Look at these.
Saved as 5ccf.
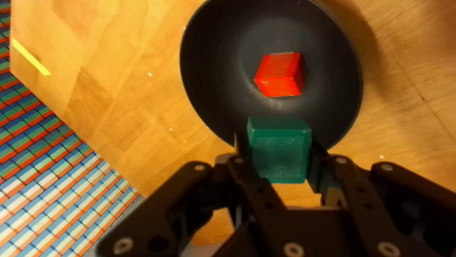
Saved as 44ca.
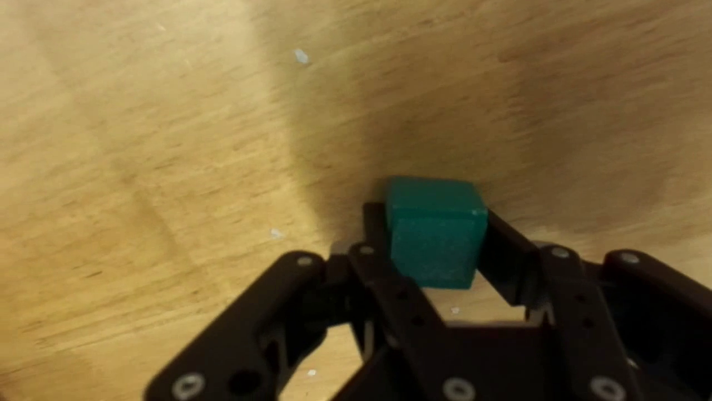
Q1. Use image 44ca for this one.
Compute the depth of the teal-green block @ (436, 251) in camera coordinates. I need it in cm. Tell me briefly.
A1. 14.0 centimetres, roughly.

